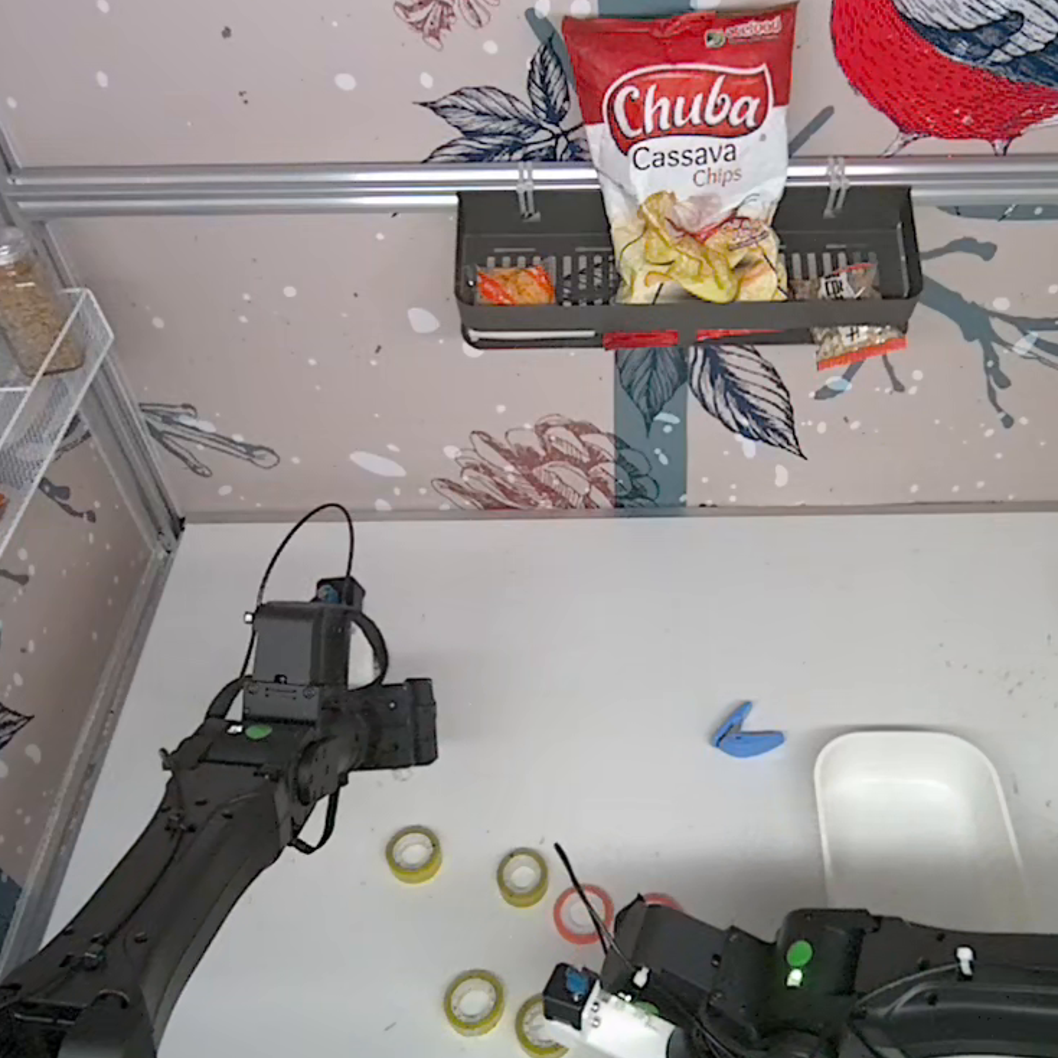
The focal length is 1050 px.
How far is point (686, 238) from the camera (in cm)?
86.8
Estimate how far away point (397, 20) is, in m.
0.868
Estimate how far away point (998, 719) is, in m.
1.039
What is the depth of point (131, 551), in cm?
122.7
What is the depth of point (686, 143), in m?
0.828
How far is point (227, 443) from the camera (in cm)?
119.6
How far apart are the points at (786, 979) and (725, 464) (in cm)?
75.7
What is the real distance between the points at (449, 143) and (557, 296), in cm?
17.5
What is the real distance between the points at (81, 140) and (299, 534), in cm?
49.7
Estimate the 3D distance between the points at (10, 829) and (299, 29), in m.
0.766
